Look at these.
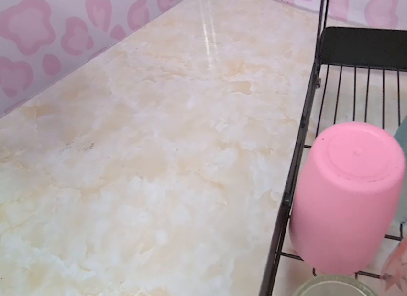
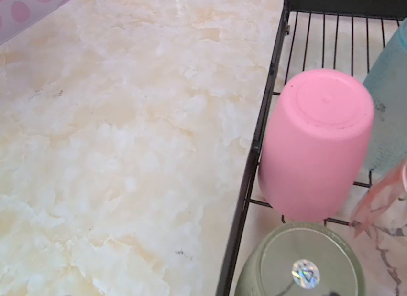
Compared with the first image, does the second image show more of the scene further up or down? down
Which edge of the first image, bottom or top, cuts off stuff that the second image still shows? bottom
